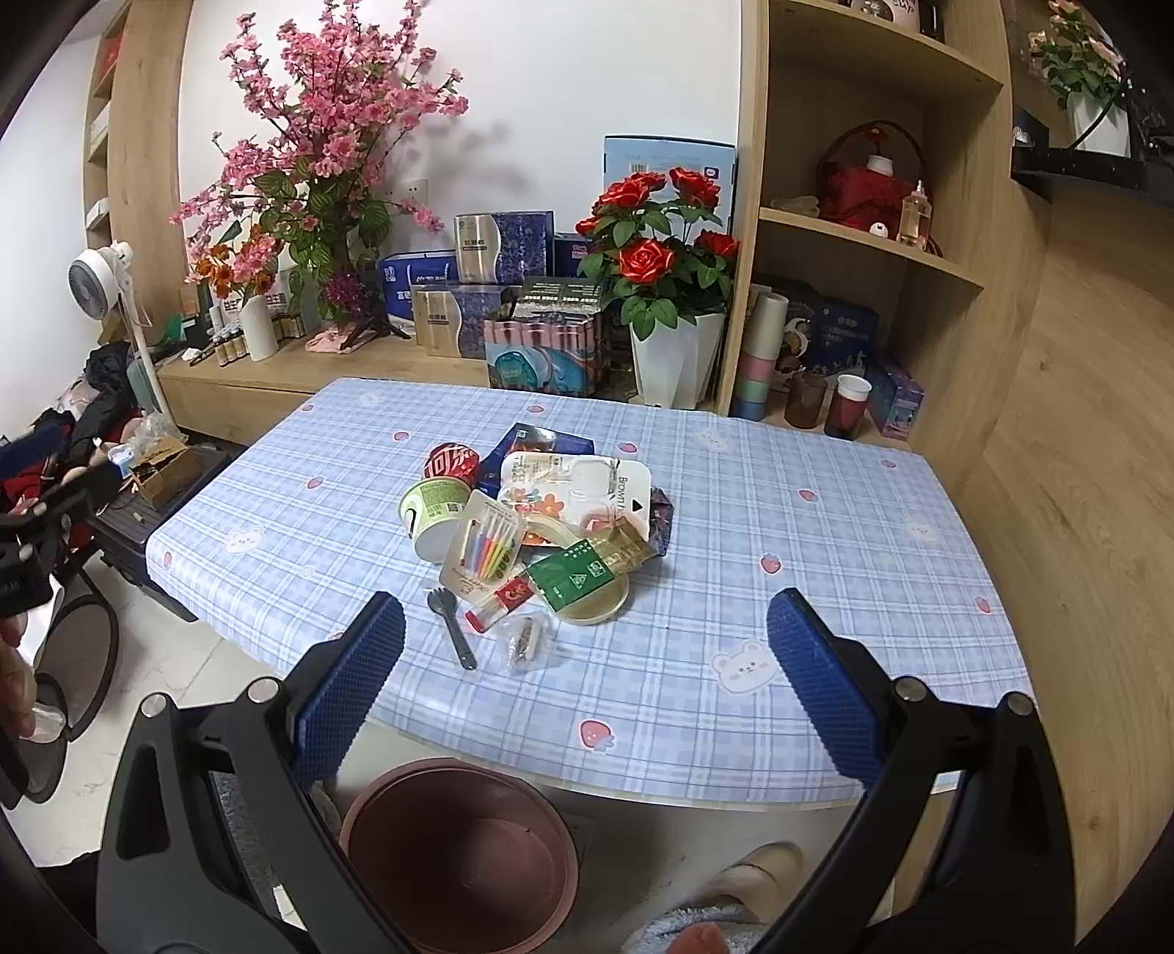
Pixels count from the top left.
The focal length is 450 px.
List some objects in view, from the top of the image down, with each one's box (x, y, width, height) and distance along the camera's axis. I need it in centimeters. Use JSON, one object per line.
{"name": "red rose plant", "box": [576, 168, 163, 173], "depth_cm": 58.7}
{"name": "green paper cup", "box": [399, 477, 72, 87], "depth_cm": 42.5}
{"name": "green packet", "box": [527, 539, 88, 72], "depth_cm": 39.2}
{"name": "clear plastic wrapper", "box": [493, 613, 61, 61], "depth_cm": 39.0}

